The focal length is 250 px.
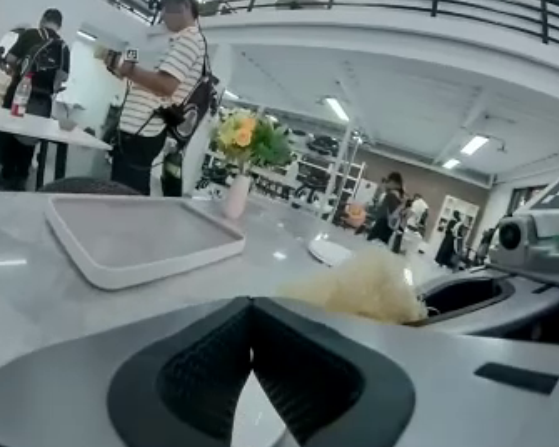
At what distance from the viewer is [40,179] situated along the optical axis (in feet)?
3.678

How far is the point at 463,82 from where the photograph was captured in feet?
7.182

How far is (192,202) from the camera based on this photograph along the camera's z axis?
69.8 centimetres

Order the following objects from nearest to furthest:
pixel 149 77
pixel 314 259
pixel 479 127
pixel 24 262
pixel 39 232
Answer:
1. pixel 24 262
2. pixel 39 232
3. pixel 314 259
4. pixel 149 77
5. pixel 479 127

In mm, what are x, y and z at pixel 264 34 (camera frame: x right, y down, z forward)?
(-141, -2461, 2721)

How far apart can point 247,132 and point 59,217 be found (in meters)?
0.432

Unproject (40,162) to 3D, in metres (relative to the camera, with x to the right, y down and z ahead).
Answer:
(-1.405, -0.305, 1.080)

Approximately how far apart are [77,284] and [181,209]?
0.356 metres

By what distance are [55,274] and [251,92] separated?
4.363 metres

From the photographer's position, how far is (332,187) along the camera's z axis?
8.519 feet

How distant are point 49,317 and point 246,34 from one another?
3.777m

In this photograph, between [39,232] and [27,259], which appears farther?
[39,232]

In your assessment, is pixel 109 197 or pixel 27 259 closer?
pixel 27 259

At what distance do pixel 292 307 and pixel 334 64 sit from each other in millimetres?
3622

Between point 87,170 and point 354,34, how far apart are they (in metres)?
3.965

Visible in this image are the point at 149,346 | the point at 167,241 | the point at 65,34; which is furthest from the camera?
the point at 65,34

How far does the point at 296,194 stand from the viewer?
2.772 m

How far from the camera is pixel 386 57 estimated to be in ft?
7.388

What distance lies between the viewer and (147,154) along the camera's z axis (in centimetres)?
112.6

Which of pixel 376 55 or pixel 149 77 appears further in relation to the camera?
pixel 376 55

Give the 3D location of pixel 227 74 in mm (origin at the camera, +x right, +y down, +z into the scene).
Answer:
(-715, -2139, 3157)

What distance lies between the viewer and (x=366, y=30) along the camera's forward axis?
217.5cm

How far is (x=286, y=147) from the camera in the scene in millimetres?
671
